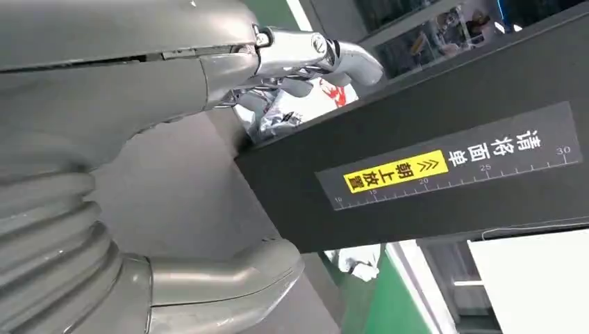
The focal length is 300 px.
- lens-to-pixel <548, 121> distance: 19.3 cm
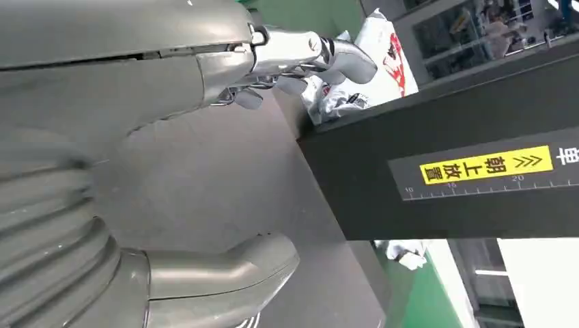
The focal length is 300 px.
- lens-to-pixel <454, 122> distance: 22.4 cm
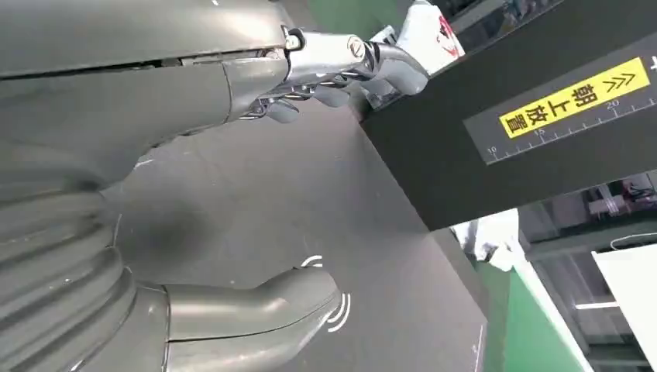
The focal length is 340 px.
- lens-to-pixel <604, 146> distance: 24.1 cm
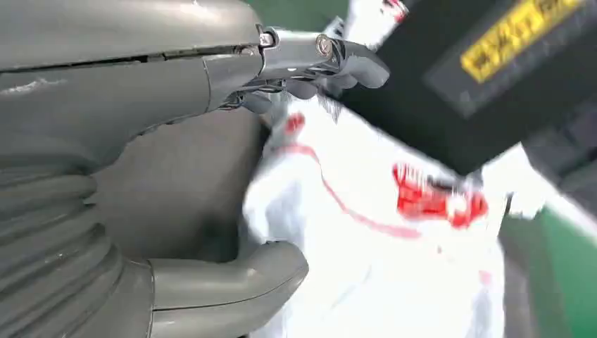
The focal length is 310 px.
- lens-to-pixel <486, 70> distance: 22.3 cm
